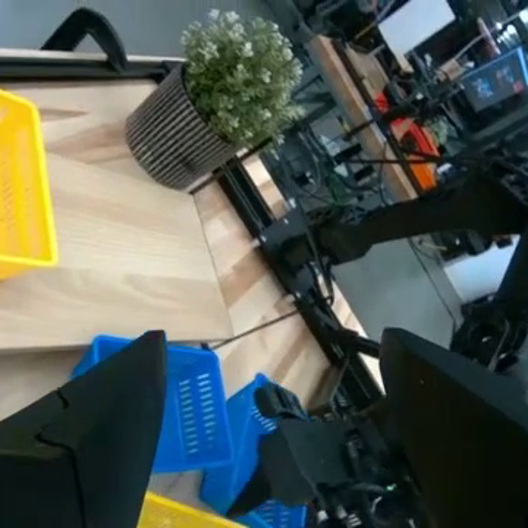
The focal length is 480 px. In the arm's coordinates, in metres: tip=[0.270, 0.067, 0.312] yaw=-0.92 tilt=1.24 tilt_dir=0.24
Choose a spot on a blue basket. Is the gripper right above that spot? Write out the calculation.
Blue basket: pixel (194, 442)
Spot straight below the gripper: left of the picture
Gap right in the picture ≈ 0.262 m
Gap up in the picture ≈ 0.122 m
Picture right, in the arm's axes = (cos(yaw), sin(yaw)) = (cos(-0.92), sin(-0.92)) = (0.606, -0.796)
Picture up, in the arm's axes = (-sin(yaw), cos(yaw)) = (0.796, 0.606)
Move = gap right * picture right + gap up * picture up = 0.262 * (0.606, -0.796) + 0.122 * (0.796, 0.606) = (0.256, -0.135) m
New position = tip + move = (0.270, 0.067) + (0.256, -0.135) = (0.526, -0.068) m
Length of the move = sqrt(0.256^2 + (-0.135)^2) = 0.289 m
Lined up (within 0.02 m)? 0.289 >= 0.02, so no
